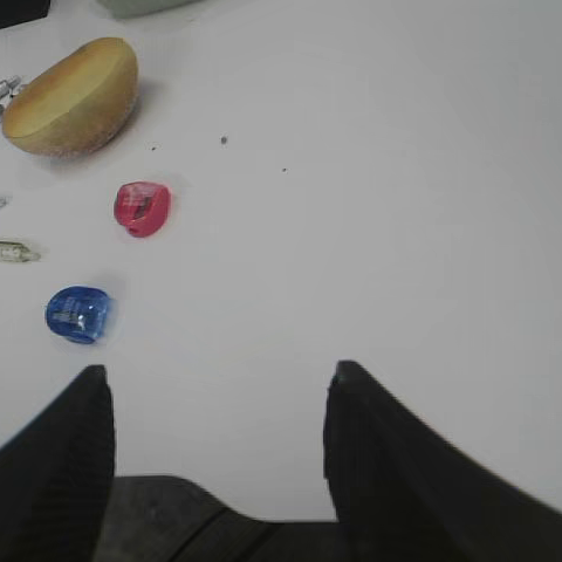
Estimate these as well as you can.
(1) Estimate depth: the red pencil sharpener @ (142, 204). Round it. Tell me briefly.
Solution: In this image, the depth of the red pencil sharpener @ (142, 204) is roughly 0.40 metres.
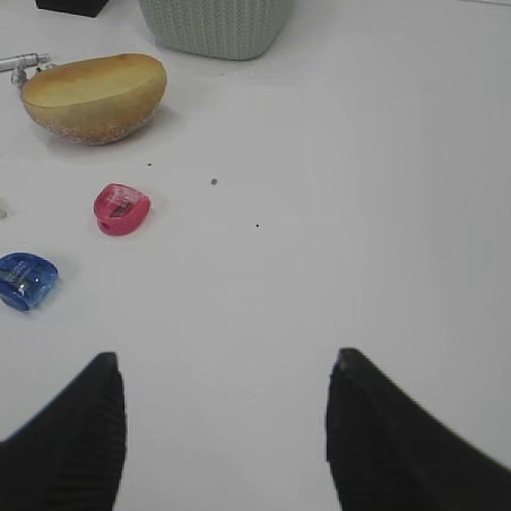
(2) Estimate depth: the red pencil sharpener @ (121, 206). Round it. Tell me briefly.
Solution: In this image, the depth of the red pencil sharpener @ (121, 206) is roughly 0.42 metres.
